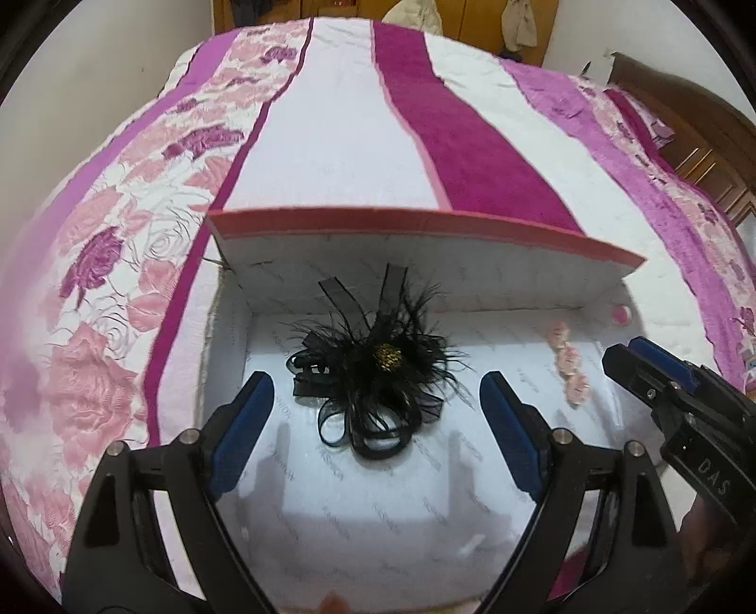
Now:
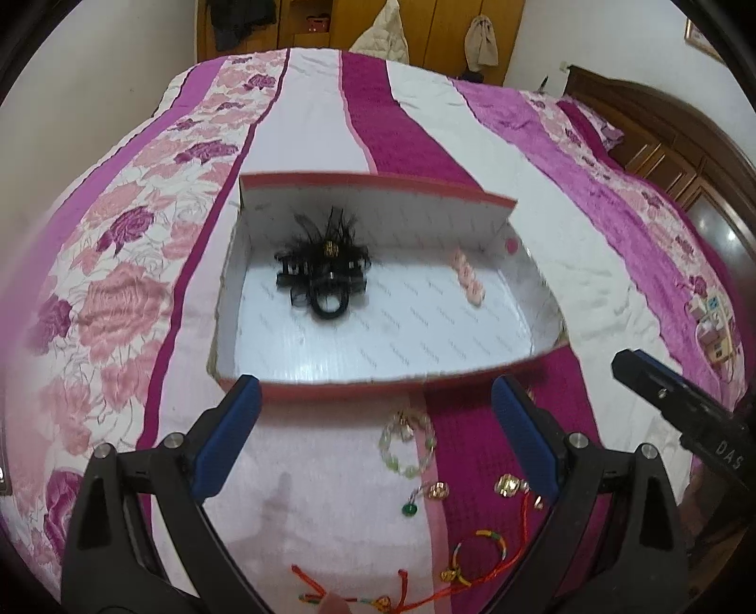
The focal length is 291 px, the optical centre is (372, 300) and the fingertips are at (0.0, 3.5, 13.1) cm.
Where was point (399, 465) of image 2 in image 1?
out of view
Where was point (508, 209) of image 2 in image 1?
[631, 268]
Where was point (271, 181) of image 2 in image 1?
[279, 224]
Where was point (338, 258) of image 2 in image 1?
[400, 369]
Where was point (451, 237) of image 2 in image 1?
[549, 298]
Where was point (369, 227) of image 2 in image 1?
[443, 289]
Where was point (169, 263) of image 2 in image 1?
[136, 336]
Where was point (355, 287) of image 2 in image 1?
[425, 415]
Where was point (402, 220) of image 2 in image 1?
[494, 277]
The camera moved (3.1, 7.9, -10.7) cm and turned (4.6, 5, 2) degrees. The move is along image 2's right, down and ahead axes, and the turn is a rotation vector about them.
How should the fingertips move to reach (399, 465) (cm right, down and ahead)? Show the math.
Same point in image 1: out of view, so can't triangulate
Depth ≈ 17.6 cm
Right of the camera ≈ 1.8 cm
Down from the camera ≈ 11.3 cm
From the fingertips = (right, down, depth) - fingertips = (1.8, 11.3, 17.6) - (0.0, 3.5, 13.1) = (1.8, 7.8, 4.5) cm
If I closed now, would that point be between the fingertips? no
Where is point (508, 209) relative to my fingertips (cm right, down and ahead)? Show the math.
Same point in image 1: (631, 268)
Lens distortion: too large to triangulate
Depth ≈ 27.2 cm
Right of the camera ≈ 14.3 cm
Down from the camera ≈ -9.6 cm
From the fingertips = (right, down, depth) - fingertips = (14.3, -9.6, 27.2) - (0.0, 3.5, 13.1) = (14.3, -13.1, 14.1) cm
If I closed now, would that point be between the fingertips? no
